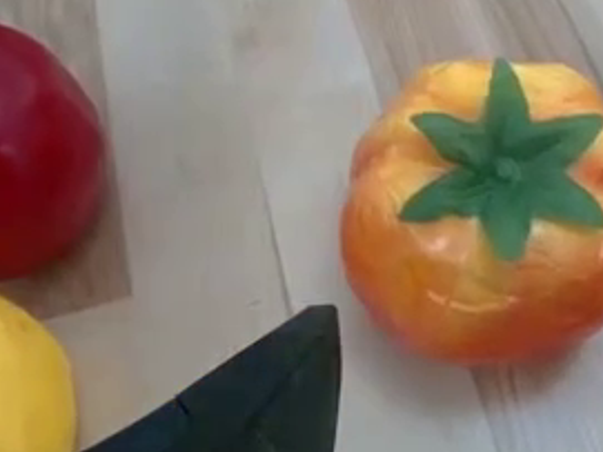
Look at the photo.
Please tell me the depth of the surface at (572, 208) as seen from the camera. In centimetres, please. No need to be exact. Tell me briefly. It's roughly 16 centimetres from the lens.
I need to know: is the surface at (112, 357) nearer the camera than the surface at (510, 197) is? No
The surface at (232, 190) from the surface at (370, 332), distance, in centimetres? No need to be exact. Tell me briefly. roughly 7 centimetres
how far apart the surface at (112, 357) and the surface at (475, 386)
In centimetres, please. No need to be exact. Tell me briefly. Around 10 centimetres.
